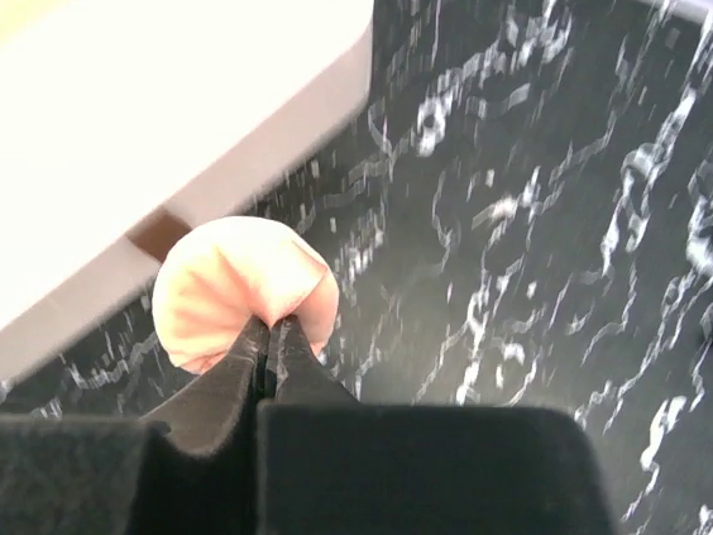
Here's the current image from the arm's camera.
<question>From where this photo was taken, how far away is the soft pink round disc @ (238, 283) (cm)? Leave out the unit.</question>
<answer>13.8</answer>
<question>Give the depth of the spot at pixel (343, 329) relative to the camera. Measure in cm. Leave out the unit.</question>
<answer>41.7</answer>
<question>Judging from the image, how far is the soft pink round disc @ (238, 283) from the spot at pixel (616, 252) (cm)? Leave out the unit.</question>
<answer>35.8</answer>
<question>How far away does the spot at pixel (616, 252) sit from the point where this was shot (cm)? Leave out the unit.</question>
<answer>42.0</answer>
